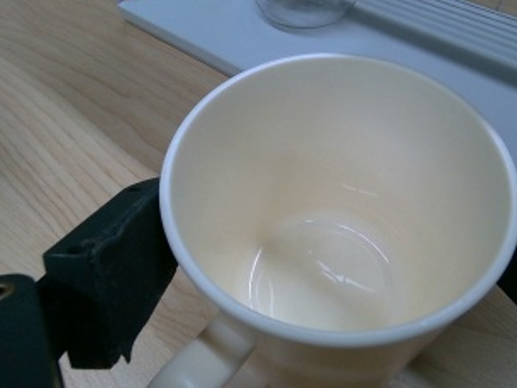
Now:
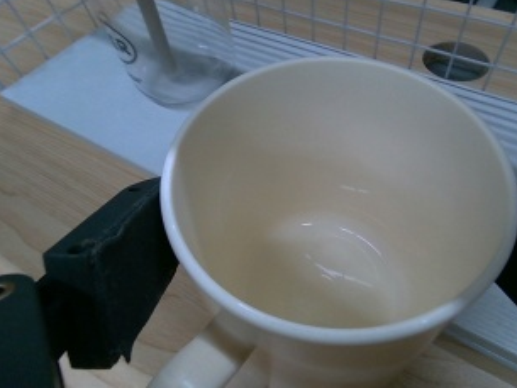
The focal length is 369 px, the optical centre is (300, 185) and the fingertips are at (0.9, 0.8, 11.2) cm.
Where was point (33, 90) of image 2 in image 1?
[149, 4]
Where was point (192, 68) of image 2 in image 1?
[310, 1]
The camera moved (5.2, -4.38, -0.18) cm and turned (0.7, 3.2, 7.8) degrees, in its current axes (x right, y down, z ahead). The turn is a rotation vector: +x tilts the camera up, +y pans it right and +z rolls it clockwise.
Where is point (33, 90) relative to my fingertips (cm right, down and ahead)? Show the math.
Match in image 1: (149, 4)
Lens distortion: small
Corrected for the turn = (149, 4) rotated by (-0.7, -3.2, -7.8) degrees = (102, 29)
Shift in x = 102 - 33 = 69 px
Pixels from centre = 102 - 300 = -198 px
Depth = (focal length * move right - pixels from centre * move ahead) / shift = (369 * 5.2 - (-198) * (-0.18)) / 69 = (1918.8 - 35.64) / 69 = 1883.16 / 69 = 27.3 cm
Right of the camera: about -20.0 cm
Down from the camera: about -7.1 cm
Offset = (right, down, depth) - fingertips = (-20.0, -7.1, 27.3) - (0.9, 0.8, 11.2) = (-20.9, -7.9, 16.1) cm
Between the fingers? no
